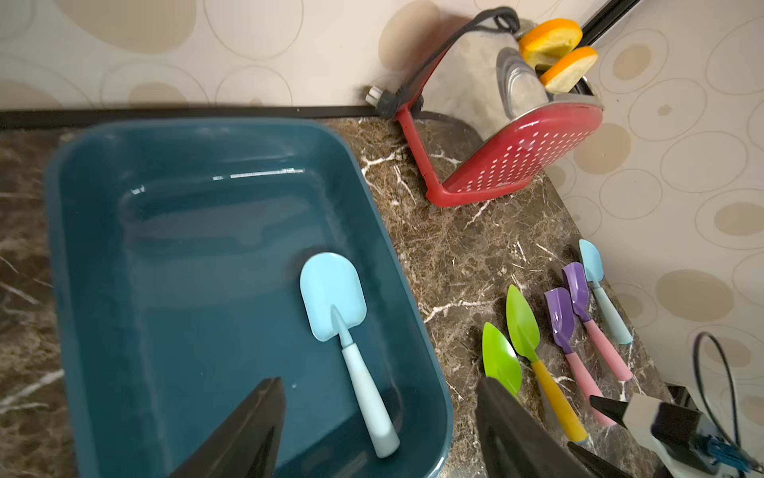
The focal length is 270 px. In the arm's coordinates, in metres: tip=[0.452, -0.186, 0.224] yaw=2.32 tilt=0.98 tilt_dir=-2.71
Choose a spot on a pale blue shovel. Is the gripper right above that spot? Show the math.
Pale blue shovel: pixel (330, 284)
Going straight down, the gripper lands at: (289, 378)
Gap right in the picture ≈ 0.031 m
Gap up in the picture ≈ 0.090 m
Picture right, in the arm's axes = (cos(yaw), sin(yaw)) = (cos(2.32), sin(2.32)) = (-0.681, 0.732)
Picture up, in the arm's axes = (-sin(yaw), cos(yaw)) = (-0.732, -0.681)
Move = gap right · picture right + gap up · picture up = 0.031 · (-0.681, 0.732) + 0.090 · (-0.732, -0.681) = (-0.087, -0.039) m
New position = tip + move = (0.452, -0.186) + (-0.087, -0.039) = (0.365, -0.225) m
Distance to move = √((-0.087)² + (-0.039)²) = 0.095 m
Lined up (within 0.02 m)? 0.095 ≥ 0.02, so no
